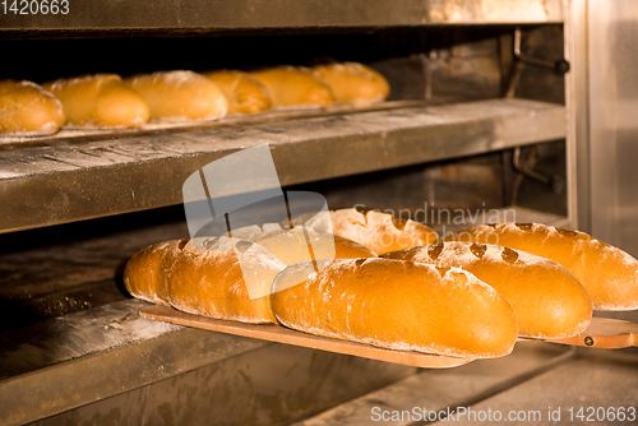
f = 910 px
camera-to-crusty bread crust at (517, 282) distance = 108 cm
camera-to-wooden bread board at (303, 339) distance = 110 cm
camera-to-bread roll at (396, 306) distance = 104 cm
camera-to-pixel (138, 297) distance = 136 cm
camera-to-pixel (361, 332) distance = 106 cm
camera-to-pixel (371, 274) distance = 108 cm
straight-line distance the bread roll at (396, 306) to the wooden bread board at (303, 339) = 13 cm
